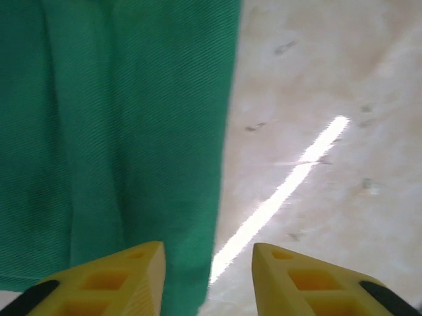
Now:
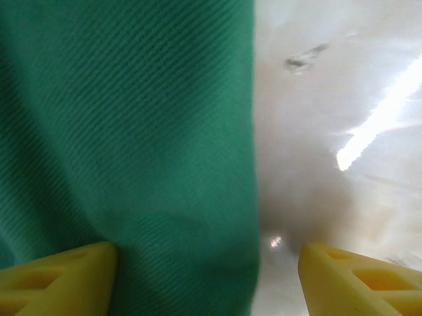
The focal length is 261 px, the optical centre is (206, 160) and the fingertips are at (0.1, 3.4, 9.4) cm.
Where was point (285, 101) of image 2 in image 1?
[244, 145]
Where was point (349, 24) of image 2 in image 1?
[275, 116]
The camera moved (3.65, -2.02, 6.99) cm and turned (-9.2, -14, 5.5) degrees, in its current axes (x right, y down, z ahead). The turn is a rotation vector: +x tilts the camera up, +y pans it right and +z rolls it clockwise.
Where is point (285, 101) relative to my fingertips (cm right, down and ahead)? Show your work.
Match in image 1: (244, 145)
Lens distortion: small
Without the rotation = (244, 145) rotated by (9.2, 14, -5.5) degrees = (311, 92)
Disparity in x = 311 − 285 = 26 px
Pixels from centre = 311 − 206 = 105 px
Depth = (focal length × move right − pixels from centre × move ahead) / disparity = (261 × 3.65 − 105 × 6.99) / 26 = (952.65 − 733.95) / 26 = 218.7 / 26 = 8.4 cm
Right of the camera = (x − centre x) × depth / focal length = (285 − 206) × 8.4 / 261 = 2.5 cm
Down from the camera = (y − centre y) × depth / focal length = (101 − 160) × 8.4 / 261 = -1.9 cm
Offset = (right, down, depth) − fingertips = (2.5, -1.9, 8.4) − (0.1, 3.4, 9.4) = (2.4, -5.3, -1.0) cm
Would closing now pinch that exact spot? no
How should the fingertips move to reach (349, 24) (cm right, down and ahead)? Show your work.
Match in image 1: (275, 116)
Lens distortion: small, but there's too little parallax to triangulate reliably
Depth ≈ 7.4 cm
Right of the camera = (x − centre x) × depth / focal length = (349 − 206) × 7.4 / 261 = 4.1 cm
Down from the camera = (y − centre y) × depth / focal length = (24 − 160) × 7.4 / 261 = -3.9 cm
Offset = (right, down, depth) − fingertips = (4.1, -3.9, 7.4) − (0.1, 3.4, 9.4) = (4.0, -7.3, -2.0) cm
Would closing now pinch that exact spot? no
